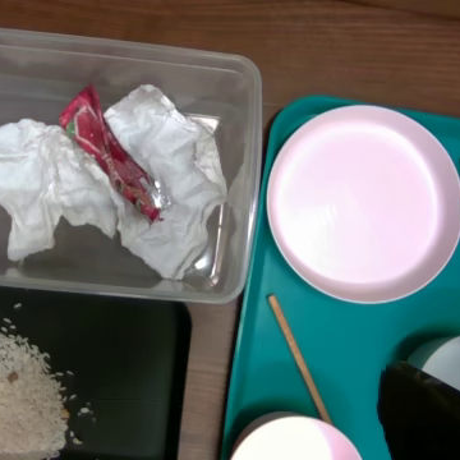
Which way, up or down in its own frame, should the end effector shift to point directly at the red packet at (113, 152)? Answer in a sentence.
In the gripper frame, the vertical direction toward the red packet at (113, 152) is down.

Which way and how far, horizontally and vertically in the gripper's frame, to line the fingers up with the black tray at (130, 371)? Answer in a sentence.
In the gripper frame, pointing the fingers straight at the black tray at (130, 371) calls for a shift of 4.9 centimeters to the left and 21.7 centimeters down.

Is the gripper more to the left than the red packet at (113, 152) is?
no

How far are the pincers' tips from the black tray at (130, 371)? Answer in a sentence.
The Euclidean distance from the gripper fingertips to the black tray at (130, 371) is 31.4 centimeters.

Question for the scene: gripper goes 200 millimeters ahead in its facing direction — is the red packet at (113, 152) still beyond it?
yes

